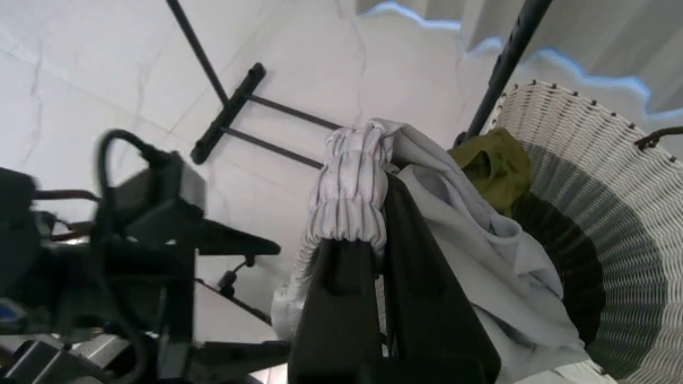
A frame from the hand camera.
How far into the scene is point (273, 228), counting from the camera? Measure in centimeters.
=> 103 centimeters
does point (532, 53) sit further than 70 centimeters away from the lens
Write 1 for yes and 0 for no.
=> 1
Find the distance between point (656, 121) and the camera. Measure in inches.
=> 44 inches
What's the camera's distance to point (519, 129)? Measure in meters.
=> 0.73 meters
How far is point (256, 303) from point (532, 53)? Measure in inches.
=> 45 inches
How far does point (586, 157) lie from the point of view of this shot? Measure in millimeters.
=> 690 millimeters
